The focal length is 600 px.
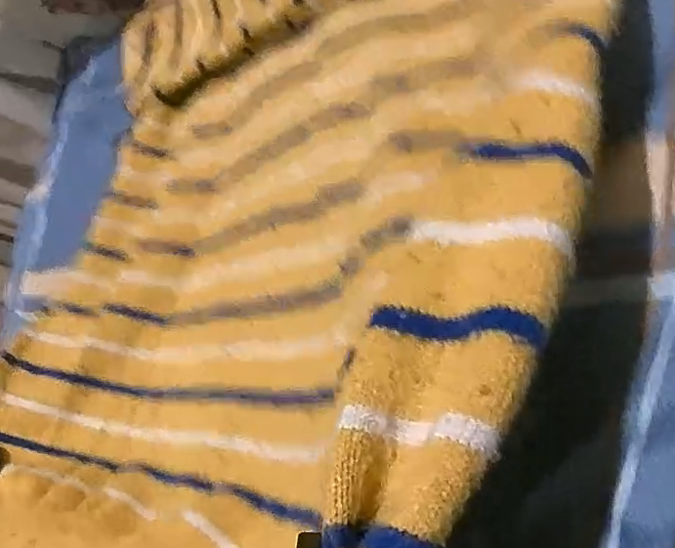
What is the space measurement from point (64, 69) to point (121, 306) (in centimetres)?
56.7

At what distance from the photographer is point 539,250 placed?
9.8 centimetres

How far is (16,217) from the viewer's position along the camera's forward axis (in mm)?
1203

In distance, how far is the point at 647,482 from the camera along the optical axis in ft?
0.37

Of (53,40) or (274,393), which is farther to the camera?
(53,40)

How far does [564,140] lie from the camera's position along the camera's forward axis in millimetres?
109

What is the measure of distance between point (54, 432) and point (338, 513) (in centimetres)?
21.6

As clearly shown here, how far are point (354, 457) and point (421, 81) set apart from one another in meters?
0.13

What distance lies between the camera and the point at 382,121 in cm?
18.7

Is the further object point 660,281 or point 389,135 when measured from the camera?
point 389,135

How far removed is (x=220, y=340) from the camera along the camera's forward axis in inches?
8.48

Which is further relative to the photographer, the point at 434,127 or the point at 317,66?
the point at 317,66

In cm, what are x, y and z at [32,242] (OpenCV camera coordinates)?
(-31.4, -4.4, 57.0)

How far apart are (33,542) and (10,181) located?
1.07 meters

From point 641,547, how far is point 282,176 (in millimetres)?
174

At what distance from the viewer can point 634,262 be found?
0.13 metres

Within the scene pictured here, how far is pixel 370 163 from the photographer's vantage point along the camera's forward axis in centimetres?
18.5

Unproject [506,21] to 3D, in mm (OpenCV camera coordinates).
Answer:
(45, -70, 149)

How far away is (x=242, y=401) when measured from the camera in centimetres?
18.6

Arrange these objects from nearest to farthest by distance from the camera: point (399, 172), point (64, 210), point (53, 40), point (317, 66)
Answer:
point (399, 172) < point (317, 66) < point (64, 210) < point (53, 40)

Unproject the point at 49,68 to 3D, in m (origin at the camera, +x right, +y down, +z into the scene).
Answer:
(-0.376, -0.289, 0.706)

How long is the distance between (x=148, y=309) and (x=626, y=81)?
213 mm

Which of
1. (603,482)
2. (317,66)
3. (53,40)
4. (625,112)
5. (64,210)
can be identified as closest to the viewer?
(603,482)
